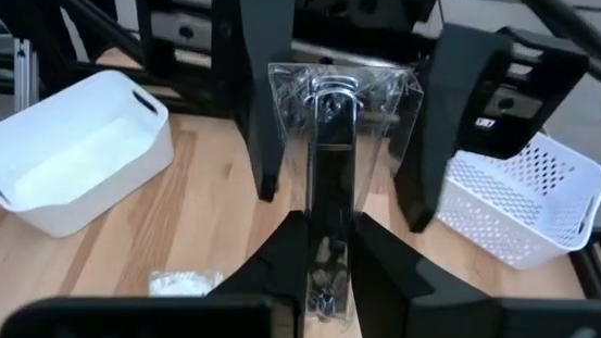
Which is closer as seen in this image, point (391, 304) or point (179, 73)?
point (391, 304)

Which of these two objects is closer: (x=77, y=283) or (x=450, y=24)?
(x=450, y=24)

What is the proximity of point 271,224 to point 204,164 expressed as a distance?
0.429ft

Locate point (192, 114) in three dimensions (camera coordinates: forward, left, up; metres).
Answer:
(0.540, 0.166, 0.084)

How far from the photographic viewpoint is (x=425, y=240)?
44.2 cm

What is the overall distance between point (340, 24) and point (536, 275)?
43.1 cm

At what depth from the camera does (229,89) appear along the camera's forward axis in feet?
0.461

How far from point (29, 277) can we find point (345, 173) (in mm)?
441

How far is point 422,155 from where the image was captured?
10.4 cm

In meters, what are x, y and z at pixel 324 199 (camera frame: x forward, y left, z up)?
(0.088, -0.006, -0.008)

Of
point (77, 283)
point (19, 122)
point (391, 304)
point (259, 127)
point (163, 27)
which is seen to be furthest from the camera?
point (19, 122)

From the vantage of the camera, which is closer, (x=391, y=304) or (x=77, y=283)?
(x=391, y=304)

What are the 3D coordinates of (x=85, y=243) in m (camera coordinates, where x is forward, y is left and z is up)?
(0.407, 0.251, -0.088)

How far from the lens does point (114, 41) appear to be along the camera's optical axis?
0.443 m

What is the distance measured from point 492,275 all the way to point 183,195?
0.394 meters

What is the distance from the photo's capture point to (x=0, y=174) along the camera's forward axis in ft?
1.324

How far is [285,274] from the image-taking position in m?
0.067

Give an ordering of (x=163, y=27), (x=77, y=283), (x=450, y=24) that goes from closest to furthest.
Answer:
(x=450, y=24) → (x=163, y=27) → (x=77, y=283)

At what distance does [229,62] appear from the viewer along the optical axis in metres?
0.133

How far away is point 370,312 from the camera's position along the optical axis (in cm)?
8.0

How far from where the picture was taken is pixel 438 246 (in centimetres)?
44.0

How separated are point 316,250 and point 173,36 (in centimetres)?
11.3

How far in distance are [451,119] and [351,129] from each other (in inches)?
1.87
